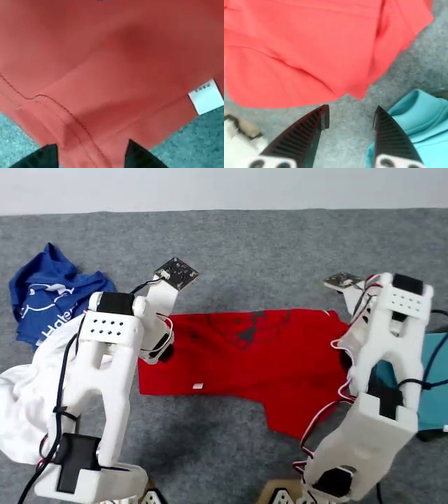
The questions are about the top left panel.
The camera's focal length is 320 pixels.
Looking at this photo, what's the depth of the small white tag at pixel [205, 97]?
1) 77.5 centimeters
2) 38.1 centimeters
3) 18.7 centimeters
3
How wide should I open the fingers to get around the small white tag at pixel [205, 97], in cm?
1.6 centimeters
